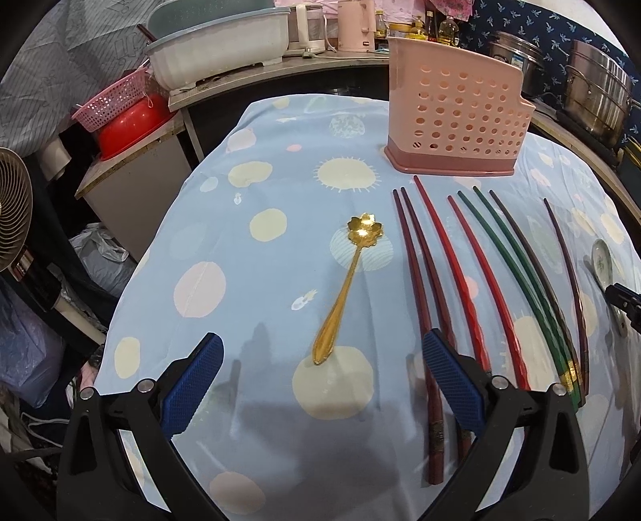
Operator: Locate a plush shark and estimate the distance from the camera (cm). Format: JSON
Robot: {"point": null, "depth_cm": null}
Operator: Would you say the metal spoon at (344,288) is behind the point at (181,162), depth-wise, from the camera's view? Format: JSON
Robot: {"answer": false}
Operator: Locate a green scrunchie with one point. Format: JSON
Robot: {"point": null}
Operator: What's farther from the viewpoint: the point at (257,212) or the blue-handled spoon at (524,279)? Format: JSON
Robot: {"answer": null}
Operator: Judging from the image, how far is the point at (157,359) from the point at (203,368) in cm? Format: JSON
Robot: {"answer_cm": 8.3}
